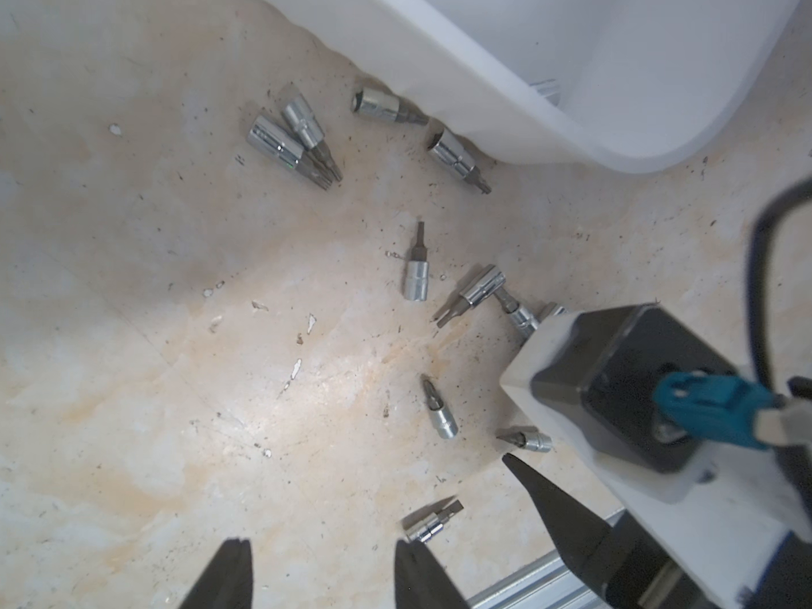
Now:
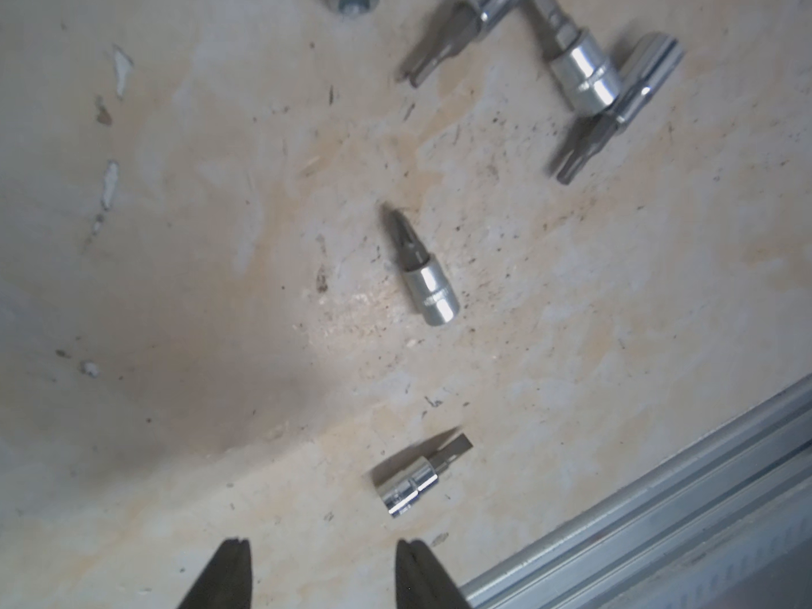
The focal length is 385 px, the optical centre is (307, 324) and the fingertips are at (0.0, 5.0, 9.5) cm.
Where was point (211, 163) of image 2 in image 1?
[341, 358]
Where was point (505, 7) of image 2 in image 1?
[481, 297]
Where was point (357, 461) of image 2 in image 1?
[395, 513]
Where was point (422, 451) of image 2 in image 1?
[433, 509]
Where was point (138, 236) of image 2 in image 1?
[304, 390]
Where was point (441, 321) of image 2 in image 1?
[447, 437]
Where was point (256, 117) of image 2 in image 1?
[364, 339]
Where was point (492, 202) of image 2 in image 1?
[476, 373]
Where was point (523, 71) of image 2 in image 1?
[492, 315]
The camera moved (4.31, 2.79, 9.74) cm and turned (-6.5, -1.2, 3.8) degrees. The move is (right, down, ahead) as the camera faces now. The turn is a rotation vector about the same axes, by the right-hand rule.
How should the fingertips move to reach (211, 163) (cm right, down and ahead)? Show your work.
Match in image 1: (341, 358)
Lens distortion: small, but non-square pixels can throw off triangulation
Depth by eye: about 8.9 cm
Right of the camera: about -2.2 cm
Down from the camera: about -3.5 cm
From the fingertips = (right, down, depth) - fingertips = (-2.2, -3.5, 8.9) - (0.0, 5.0, 9.5) = (-2.2, -8.5, -0.6) cm
Between the fingers? no
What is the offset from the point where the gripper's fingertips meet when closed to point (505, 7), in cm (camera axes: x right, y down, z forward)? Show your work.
Match in image 1: (481, 297)
Lens distortion: small
Corrected for the turn = (481, 297) rotated by (6.5, 1.2, -3.8) degrees = (490, 240)
Parallax in y = 240 - 7 = 233 px
Pixels from centre = 240 - 324 = -84 px
Depth = (focal length * move down - pixels from centre * move ahead) / parallax = (385 * 2.79 - (-84) * 9.74) / 233 = (1074.15 - (-818.16)) / 233 = 1892.31 / 233 = 8.1 cm
Right of the camera: about 4.2 cm
Down from the camera: about -6.3 cm
From the fingertips = (right, down, depth) - fingertips = (4.2, -6.3, 8.1) - (0.0, 5.0, 9.5) = (4.2, -11.3, -1.4) cm
Between the fingers? no
